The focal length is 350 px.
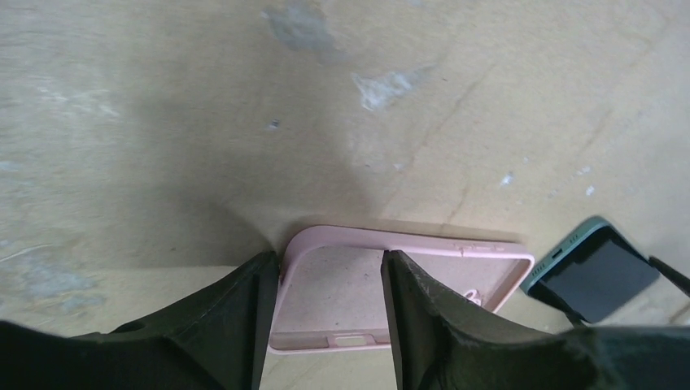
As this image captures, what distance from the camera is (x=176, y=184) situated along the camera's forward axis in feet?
0.380

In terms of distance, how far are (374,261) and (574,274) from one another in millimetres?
168

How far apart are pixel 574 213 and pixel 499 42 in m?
0.136

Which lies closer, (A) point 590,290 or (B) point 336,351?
(B) point 336,351

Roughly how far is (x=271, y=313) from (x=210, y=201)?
4.7cm

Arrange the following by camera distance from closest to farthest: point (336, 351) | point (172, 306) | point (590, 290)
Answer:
point (172, 306) → point (336, 351) → point (590, 290)

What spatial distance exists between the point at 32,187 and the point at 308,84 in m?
0.087

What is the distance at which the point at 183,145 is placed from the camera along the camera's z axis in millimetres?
110

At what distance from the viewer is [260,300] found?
114 millimetres

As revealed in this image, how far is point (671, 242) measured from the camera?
0.959 ft

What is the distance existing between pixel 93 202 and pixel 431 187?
12.7 cm

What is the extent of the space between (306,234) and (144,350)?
95 millimetres

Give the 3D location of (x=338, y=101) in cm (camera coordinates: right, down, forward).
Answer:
(-0.4, -3.3, 11.8)

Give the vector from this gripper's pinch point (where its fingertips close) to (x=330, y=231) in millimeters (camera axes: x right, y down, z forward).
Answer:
(-1, -11, 2)

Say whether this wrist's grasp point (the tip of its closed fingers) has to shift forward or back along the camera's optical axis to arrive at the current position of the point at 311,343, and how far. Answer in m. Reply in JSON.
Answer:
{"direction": "forward", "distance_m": 0.041}

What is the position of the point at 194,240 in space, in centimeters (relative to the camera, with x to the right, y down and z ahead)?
(-5.9, 1.6, 13.1)

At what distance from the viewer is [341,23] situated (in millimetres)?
104

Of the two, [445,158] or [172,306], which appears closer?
[172,306]

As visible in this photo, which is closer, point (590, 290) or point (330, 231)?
point (330, 231)

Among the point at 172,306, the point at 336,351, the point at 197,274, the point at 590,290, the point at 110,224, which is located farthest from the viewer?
the point at 590,290

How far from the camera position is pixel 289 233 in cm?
14.5

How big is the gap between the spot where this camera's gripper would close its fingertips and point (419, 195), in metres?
0.048

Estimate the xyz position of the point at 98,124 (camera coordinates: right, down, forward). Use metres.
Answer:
(-0.071, -0.021, 0.098)

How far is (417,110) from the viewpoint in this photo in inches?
5.14

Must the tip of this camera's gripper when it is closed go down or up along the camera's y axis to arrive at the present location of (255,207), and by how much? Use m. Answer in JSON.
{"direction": "up", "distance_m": 0.021}

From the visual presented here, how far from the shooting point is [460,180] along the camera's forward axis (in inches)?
6.34

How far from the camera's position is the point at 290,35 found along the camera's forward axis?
0.101m
